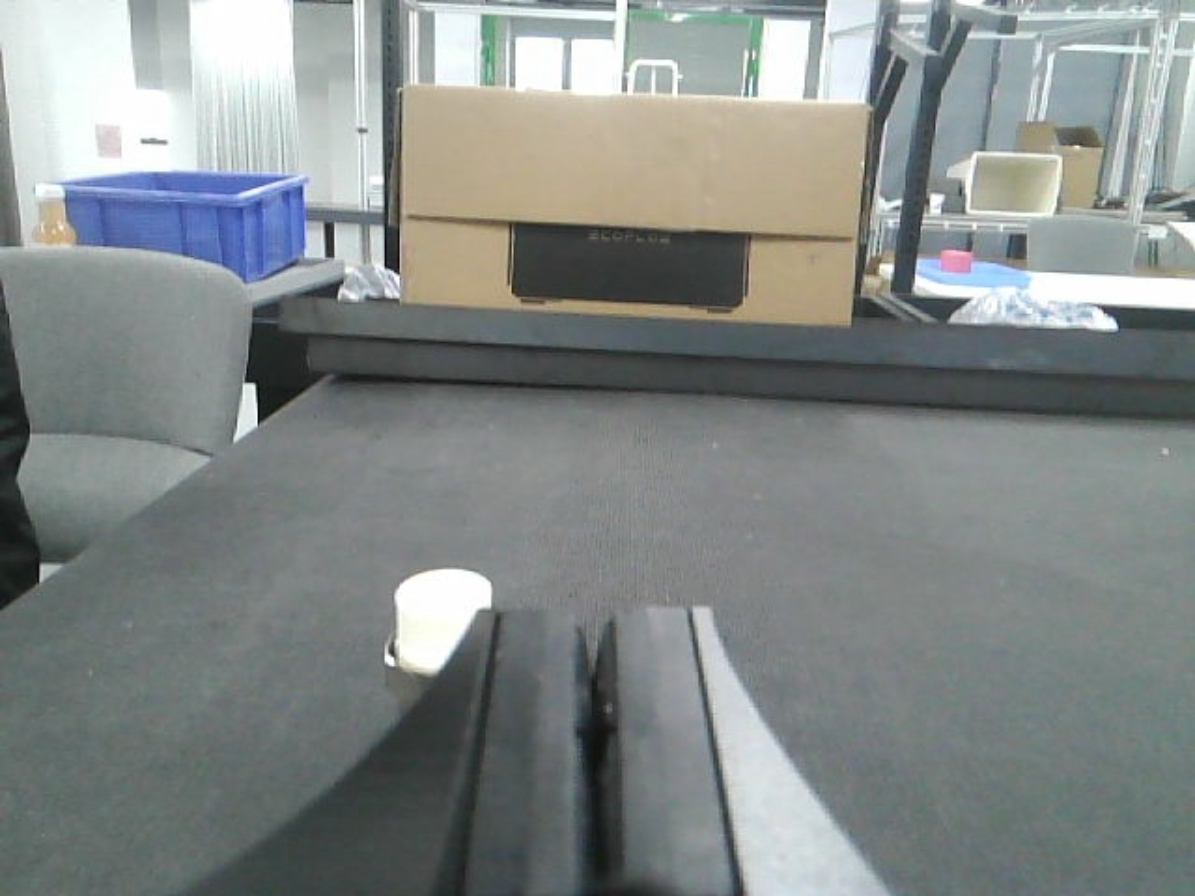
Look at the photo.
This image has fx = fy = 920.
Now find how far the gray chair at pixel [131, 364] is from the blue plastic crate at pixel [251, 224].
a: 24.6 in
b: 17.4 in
b
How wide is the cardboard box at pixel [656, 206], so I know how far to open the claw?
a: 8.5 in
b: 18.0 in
a
